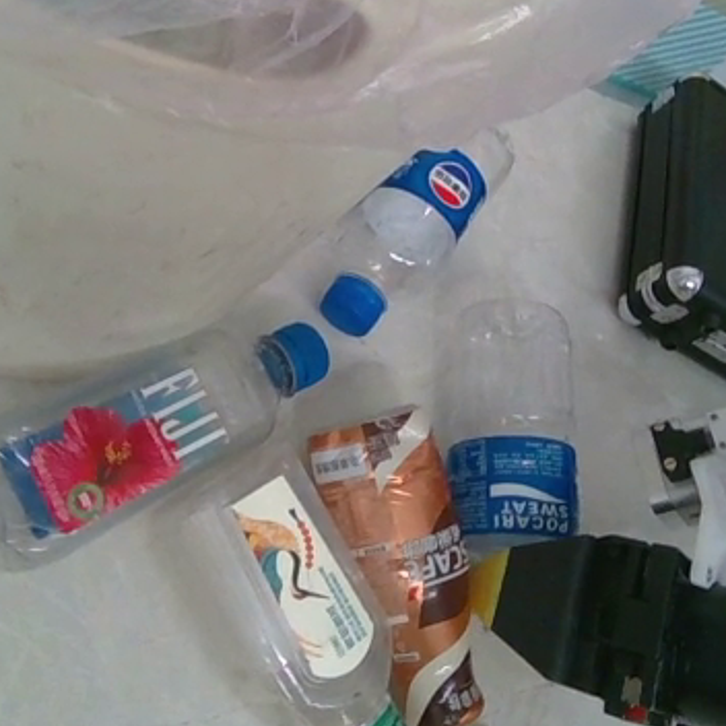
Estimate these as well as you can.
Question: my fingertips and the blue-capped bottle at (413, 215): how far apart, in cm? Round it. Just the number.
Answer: 34

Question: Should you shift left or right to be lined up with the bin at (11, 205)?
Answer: left

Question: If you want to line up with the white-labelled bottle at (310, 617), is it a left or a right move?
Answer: left

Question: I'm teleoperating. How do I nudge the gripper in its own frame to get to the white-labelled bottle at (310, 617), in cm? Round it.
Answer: 2 to the left, 17 down, 15 forward

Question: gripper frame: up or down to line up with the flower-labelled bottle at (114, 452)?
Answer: down

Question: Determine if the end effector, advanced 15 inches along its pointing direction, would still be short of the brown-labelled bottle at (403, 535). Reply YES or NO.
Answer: NO

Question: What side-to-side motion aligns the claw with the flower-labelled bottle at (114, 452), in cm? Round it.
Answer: 9 to the left

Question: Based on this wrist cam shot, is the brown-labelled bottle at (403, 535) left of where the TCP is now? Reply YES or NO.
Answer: NO

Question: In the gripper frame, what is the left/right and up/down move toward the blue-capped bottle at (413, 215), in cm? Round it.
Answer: 3 to the right, 8 down

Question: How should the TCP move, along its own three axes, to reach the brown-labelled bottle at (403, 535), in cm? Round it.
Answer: 2 to the right, 17 down, 19 forward

